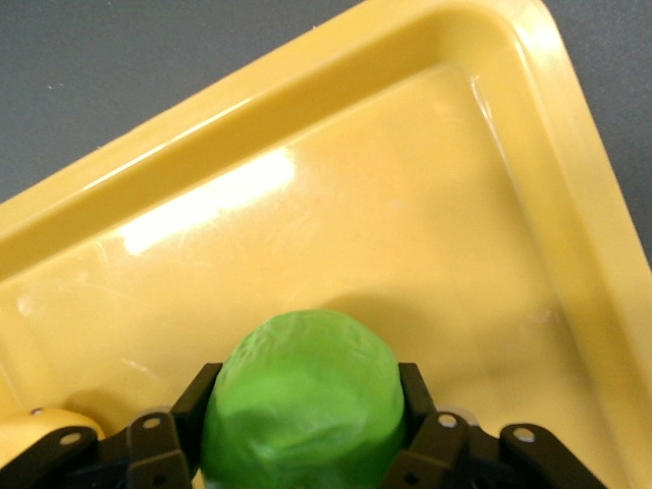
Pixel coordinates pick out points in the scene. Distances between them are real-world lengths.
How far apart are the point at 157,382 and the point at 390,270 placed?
0.436ft

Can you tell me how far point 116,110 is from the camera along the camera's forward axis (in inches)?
7.43

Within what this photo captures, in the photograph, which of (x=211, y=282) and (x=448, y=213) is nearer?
(x=448, y=213)

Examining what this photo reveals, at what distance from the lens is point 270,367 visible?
0.377ft

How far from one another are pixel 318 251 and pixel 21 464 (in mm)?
121

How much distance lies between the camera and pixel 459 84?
0.16 m

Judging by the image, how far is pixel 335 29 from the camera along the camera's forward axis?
142mm

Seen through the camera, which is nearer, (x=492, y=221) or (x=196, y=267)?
(x=492, y=221)

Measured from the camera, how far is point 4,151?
202 millimetres

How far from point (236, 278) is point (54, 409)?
0.409ft

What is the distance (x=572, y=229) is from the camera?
144 mm

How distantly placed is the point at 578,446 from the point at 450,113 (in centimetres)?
15.3

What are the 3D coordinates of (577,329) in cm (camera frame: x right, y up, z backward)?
(10.4, -3.5, -16.3)

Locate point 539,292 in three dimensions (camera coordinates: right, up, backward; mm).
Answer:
(89, -20, -165)

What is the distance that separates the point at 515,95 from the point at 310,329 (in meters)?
0.11

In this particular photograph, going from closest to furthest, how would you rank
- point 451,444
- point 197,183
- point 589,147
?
point 451,444, point 589,147, point 197,183

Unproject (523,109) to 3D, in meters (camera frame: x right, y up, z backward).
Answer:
(0.071, 0.050, -0.143)

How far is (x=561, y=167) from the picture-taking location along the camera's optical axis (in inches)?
5.37

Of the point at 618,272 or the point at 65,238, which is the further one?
the point at 65,238

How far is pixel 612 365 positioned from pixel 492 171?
0.293 ft

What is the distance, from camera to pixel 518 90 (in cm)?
14.1

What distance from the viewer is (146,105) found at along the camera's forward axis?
0.610ft

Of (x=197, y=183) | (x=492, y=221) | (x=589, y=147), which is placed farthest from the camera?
(x=197, y=183)
